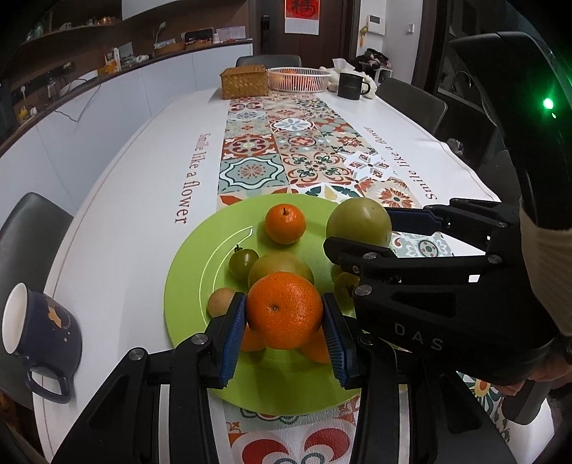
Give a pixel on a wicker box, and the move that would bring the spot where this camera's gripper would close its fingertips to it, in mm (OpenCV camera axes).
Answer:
(244, 83), offset (-128, -559, 445)

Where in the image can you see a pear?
(281, 266)

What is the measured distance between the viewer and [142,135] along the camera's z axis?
1.518ft

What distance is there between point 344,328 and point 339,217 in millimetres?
77

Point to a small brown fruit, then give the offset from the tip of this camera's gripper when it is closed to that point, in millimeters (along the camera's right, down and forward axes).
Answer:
[221, 302], offset (-48, 11, 30)

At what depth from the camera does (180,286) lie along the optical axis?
0.178 m

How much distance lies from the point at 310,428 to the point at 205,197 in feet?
0.942

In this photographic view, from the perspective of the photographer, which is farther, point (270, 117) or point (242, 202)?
point (270, 117)

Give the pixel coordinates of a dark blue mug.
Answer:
[41,330]

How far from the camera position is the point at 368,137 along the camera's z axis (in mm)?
421

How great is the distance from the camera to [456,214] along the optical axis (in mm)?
106

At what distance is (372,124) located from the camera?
18.86 inches

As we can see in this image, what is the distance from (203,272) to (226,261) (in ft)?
0.088

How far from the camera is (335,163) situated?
0.338m

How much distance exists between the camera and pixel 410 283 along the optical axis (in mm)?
81

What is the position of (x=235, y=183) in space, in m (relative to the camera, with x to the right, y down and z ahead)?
(-0.069, -0.085, 0.301)

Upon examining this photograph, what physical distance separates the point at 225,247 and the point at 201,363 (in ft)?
0.510

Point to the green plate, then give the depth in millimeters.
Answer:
(186, 286), 180 millimeters

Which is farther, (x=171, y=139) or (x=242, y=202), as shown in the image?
(x=171, y=139)

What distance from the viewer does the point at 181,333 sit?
0.498ft

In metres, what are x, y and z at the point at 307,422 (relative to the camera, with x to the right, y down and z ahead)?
(0.018, 0.138, 0.127)

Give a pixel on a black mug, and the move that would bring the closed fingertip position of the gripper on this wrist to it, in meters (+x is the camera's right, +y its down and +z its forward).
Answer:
[351, 86], offset (0.239, -0.586, 0.472)

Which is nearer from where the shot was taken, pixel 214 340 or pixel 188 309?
pixel 214 340
